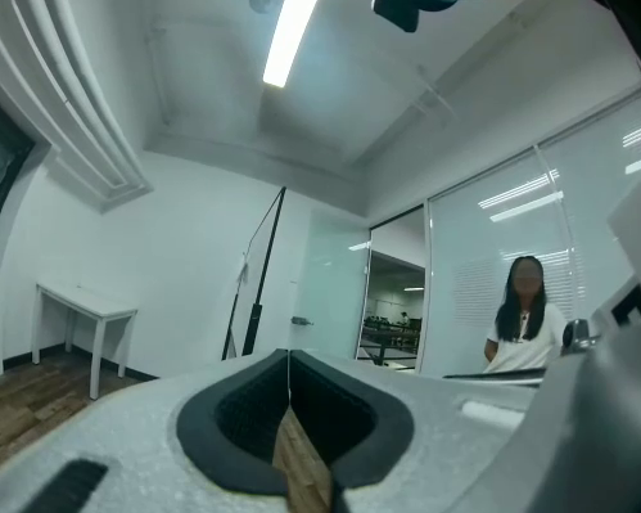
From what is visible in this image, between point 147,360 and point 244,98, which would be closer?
point 147,360

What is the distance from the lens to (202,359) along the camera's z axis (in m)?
1.595

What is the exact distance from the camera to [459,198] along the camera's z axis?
158.9 centimetres

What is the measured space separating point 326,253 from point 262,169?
55.19 inches

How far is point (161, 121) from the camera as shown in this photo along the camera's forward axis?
1759 millimetres

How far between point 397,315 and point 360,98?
3.358 metres

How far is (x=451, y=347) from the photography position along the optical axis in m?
1.326

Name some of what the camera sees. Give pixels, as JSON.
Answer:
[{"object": "stand", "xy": [258, 298]}]

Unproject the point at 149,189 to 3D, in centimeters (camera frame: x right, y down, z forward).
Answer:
(-191.3, -78.2, 162.6)

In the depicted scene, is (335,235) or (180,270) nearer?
(180,270)

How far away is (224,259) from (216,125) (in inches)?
77.42

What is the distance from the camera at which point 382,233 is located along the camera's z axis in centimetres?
307.8

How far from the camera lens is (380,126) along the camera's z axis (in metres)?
2.325

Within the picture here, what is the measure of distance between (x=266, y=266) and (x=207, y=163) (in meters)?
2.094

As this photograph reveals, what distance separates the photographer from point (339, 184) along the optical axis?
2.849 m

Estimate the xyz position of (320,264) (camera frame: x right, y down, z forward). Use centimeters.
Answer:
(0.2, 9.1, 230.1)

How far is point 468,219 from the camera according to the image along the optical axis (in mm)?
1483
